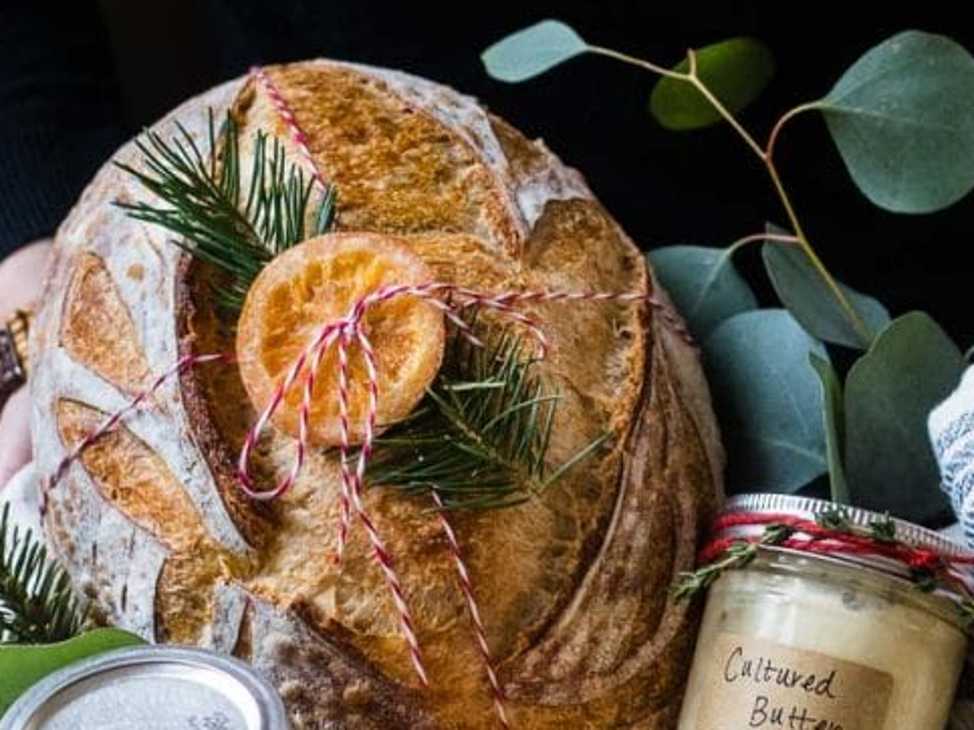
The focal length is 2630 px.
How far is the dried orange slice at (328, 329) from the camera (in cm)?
85.0
